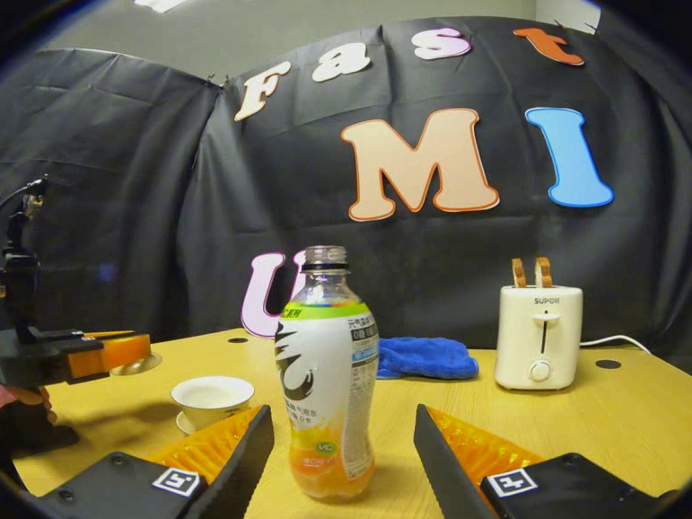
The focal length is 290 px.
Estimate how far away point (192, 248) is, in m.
1.25
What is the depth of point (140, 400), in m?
0.36
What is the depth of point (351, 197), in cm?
80.5
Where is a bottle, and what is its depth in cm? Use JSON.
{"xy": [327, 327], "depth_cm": 15.3}
